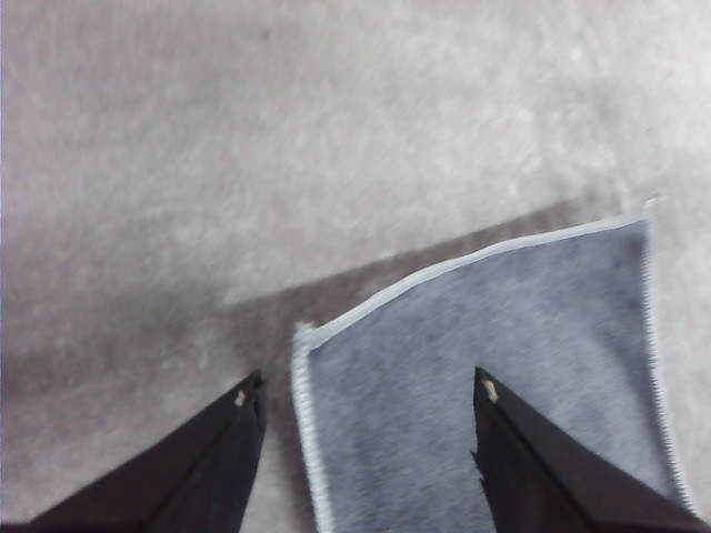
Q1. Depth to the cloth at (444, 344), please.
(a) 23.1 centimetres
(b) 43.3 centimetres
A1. (a) 23.1 centimetres

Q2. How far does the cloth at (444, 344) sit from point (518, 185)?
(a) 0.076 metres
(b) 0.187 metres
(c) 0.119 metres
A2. (c) 0.119 metres

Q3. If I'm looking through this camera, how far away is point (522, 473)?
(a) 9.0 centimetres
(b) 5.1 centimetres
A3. (a) 9.0 centimetres

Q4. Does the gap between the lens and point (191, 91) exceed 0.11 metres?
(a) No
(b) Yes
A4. (b) Yes

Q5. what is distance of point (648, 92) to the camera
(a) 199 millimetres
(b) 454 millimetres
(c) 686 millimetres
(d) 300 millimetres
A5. (b) 454 millimetres

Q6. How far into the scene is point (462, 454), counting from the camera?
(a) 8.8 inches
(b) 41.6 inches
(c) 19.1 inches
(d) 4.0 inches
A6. (a) 8.8 inches

